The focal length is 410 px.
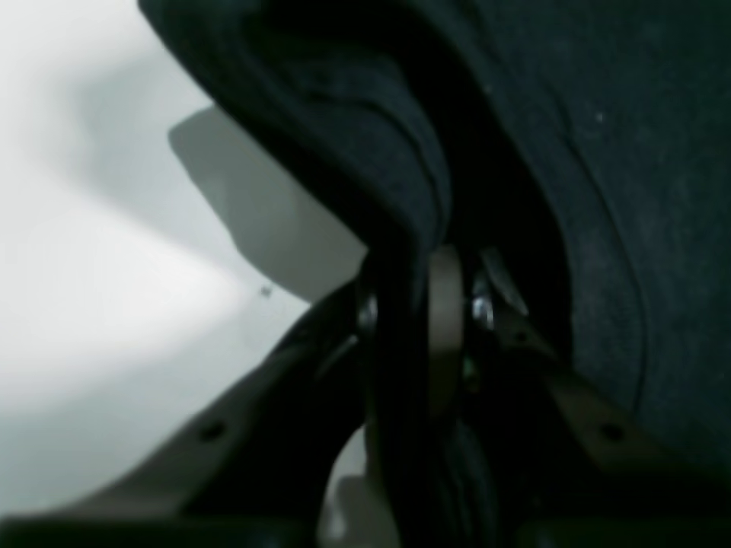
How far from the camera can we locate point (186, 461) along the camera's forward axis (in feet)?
0.187

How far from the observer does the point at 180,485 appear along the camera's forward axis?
53 millimetres

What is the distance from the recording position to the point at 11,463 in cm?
11.5

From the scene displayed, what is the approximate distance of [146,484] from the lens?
0.054 meters

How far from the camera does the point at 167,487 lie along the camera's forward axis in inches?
2.08
